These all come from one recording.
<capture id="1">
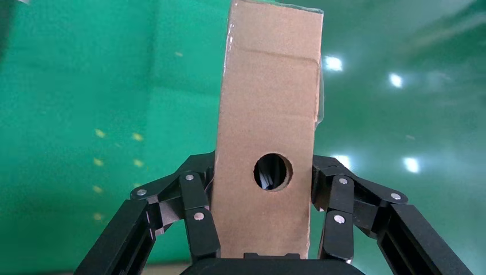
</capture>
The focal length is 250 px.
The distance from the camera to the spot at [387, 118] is 83.0 cm.
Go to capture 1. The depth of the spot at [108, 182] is 50.9 cm.
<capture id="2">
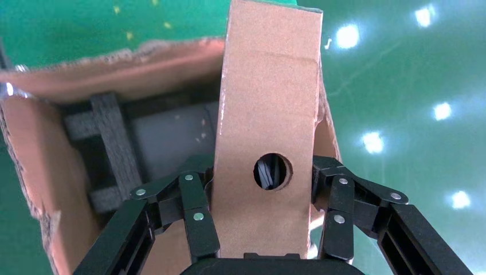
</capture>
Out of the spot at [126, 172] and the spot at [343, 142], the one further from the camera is the spot at [343, 142].
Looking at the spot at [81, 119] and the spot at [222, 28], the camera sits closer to the spot at [81, 119].
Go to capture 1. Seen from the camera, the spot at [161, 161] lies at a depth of 56.4 cm.
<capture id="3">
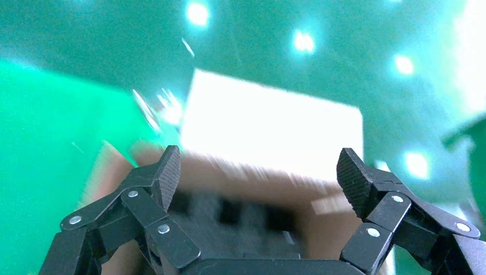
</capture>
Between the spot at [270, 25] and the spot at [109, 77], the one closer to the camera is the spot at [109, 77].
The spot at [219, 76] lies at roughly 53.6 cm from the camera.
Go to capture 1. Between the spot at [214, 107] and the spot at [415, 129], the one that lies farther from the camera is the spot at [415, 129].
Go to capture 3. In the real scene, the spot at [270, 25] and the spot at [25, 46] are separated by 51.1 cm, point to point.
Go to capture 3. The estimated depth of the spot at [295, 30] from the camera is 59.7 cm.
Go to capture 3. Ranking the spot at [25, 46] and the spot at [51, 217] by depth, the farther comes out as the spot at [25, 46].
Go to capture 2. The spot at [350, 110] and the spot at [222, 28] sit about 40.9 cm from each other.
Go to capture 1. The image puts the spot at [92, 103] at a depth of 52.7 cm.
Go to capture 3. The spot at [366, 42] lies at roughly 62.0 cm from the camera.
